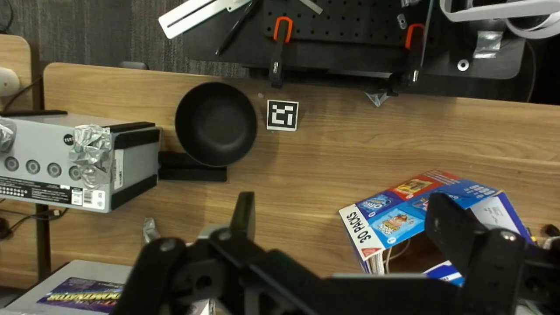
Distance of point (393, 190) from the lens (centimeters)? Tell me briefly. The range from the camera to point (393, 190) is 69.6 centimeters.
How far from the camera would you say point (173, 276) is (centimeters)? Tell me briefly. The camera sees point (173, 276) at a depth of 9.6 centimeters.
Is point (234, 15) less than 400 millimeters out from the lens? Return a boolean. False
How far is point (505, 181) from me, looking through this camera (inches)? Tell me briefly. Seen from the camera, point (505, 181) lies at a depth of 27.6 inches.
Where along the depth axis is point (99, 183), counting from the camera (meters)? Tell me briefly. Along the camera's viewing axis, point (99, 183) is 0.527 meters out.
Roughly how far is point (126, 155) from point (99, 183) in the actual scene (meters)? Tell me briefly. Measured in 3D, the distance from point (126, 155) to point (99, 183) is 0.067 meters.
